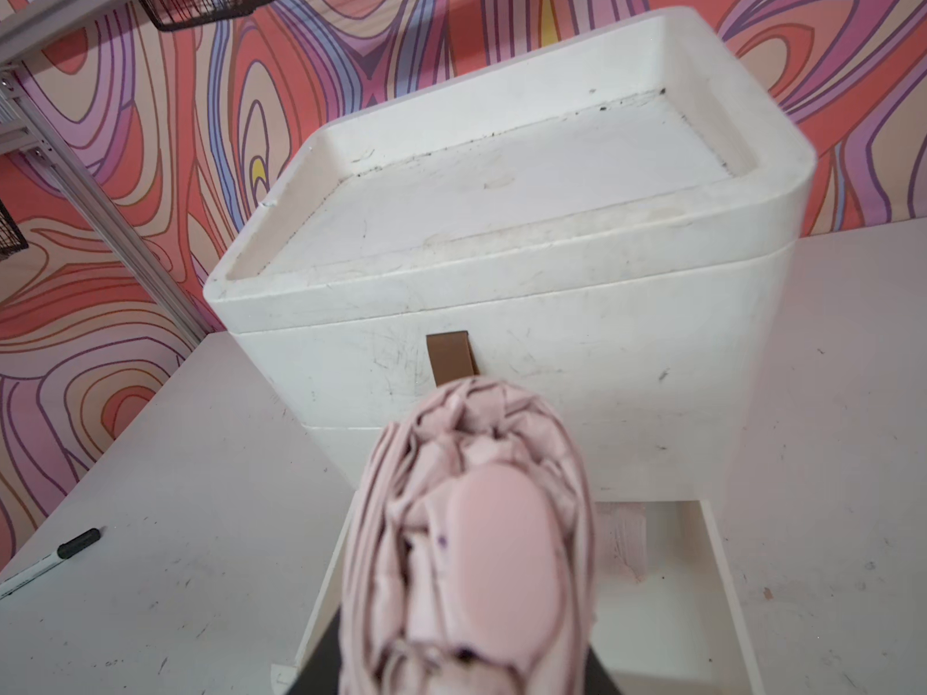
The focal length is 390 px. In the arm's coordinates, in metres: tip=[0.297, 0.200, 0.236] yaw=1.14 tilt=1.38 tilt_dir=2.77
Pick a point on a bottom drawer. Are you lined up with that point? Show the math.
Bottom drawer: at (670, 638)
Going straight down, the gripper lands at: (454, 568)
Error right in the picture ≈ 0.081 m
Error up in the picture ≈ 0.047 m (measured parallel to the ground, though from here the point appears below the landing spot)
Picture right, in the arm's axes = (cos(yaw), sin(yaw)) = (cos(1.14), sin(1.14)) = (0.418, 0.909)
Picture up, in the arm's axes = (-sin(yaw), cos(yaw)) = (-0.909, 0.418)
Move = error right * picture right + error up * picture up = 0.081 * (0.418, 0.909) + 0.047 * (-0.909, 0.418) = (-0.009, 0.093) m
New position = tip + move = (0.297, 0.200) + (-0.009, 0.093) = (0.288, 0.293) m
Length of the move = sqrt((-0.009)^2 + 0.093^2) = 0.093 m
Lined up (within 0.02 m)? 0.093 >= 0.02, so no
